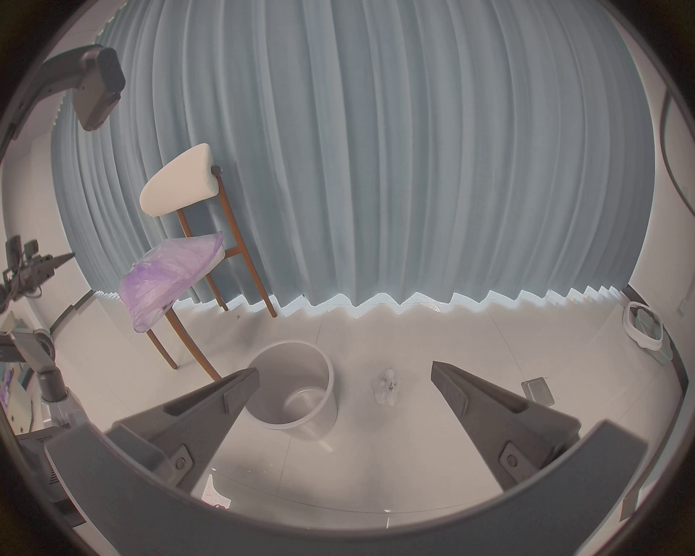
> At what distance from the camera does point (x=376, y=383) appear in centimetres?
55.5
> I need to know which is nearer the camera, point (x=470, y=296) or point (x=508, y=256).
point (x=508, y=256)
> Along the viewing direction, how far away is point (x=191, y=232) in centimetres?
72.9
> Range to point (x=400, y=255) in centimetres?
75.4
